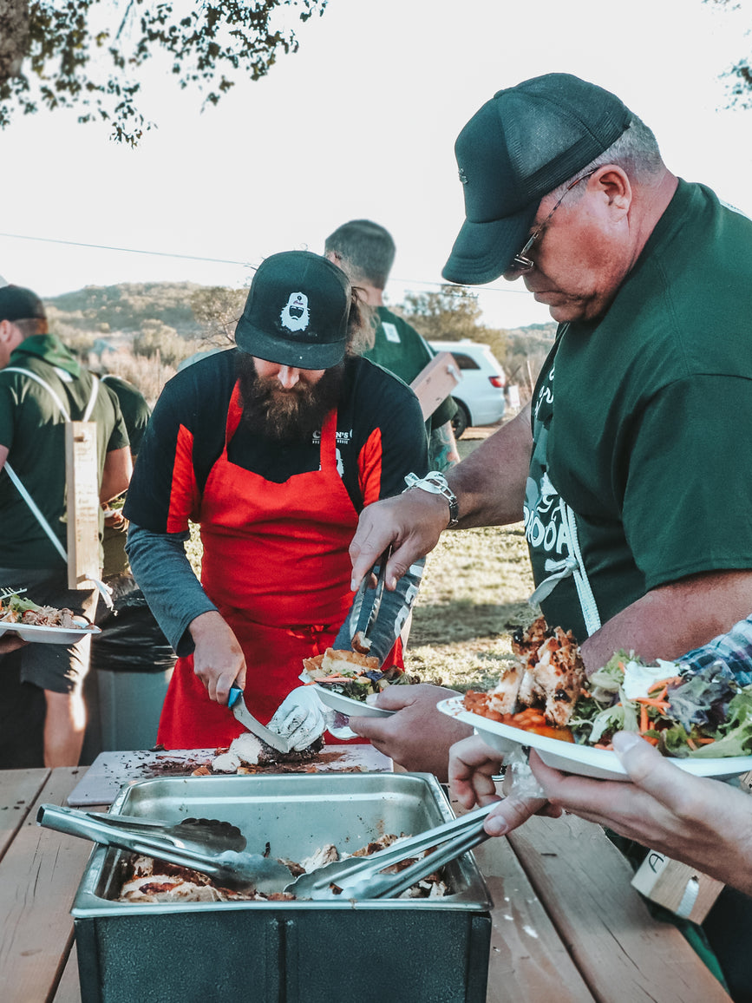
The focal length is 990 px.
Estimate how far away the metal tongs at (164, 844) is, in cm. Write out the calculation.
Edge pixels: (43, 805), (288, 884)
Physical size ≈ 33.5 cm
Size in pixels = √((288 − 43)² + (884 − 805)²) = 257 px
Distance = focal length × physical size / size in pixels = 990 × 33.5 / 257 = 129.0 cm
